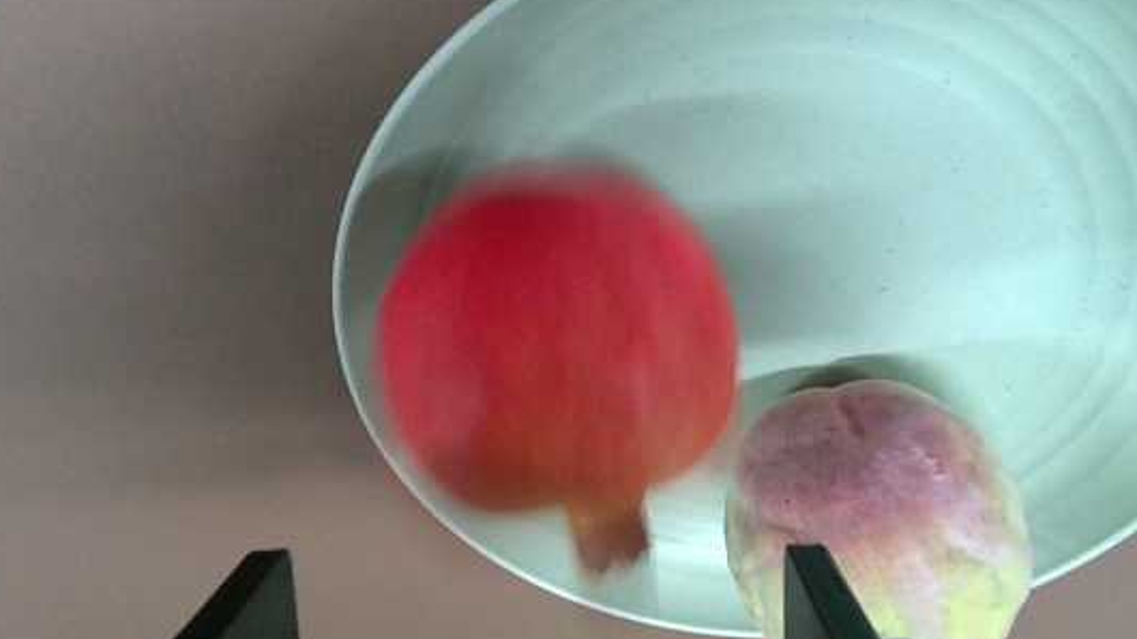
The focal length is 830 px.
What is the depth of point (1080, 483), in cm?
22.5
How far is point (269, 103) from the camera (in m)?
0.20
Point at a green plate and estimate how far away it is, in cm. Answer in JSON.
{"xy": [1105, 134], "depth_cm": 18.3}
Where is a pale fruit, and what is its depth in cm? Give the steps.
Location: (878, 509)
Opposite edges: (725, 511), (1027, 530)
Size in pixels = sqrt((1027 - 725)^2 + (530 - 511)^2) = 303 px
True size: about 7.1 cm
Distance = focal length * true size / size in pixels = 830 * 7.1 / 303 = 19.4 cm
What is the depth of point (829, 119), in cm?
19.0
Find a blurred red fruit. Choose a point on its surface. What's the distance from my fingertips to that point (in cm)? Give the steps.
Where the fingertips would meet: at (540, 565), depth: about 16.4 cm
Blurred red fruit: at (558, 342), depth: about 16.0 cm
Forward = object depth - fingertip depth = 16.0 - 16.4 = -0.4 cm
Right of the fingertips: about 0.4 cm
Down from the fingertips: about -4.5 cm
Straight-line distance = sqrt(forward^2 + right^2 + down^2) = sqrt((-0.4)^2 + 0.4^2 + (-4.5)^2) = 4.5 cm
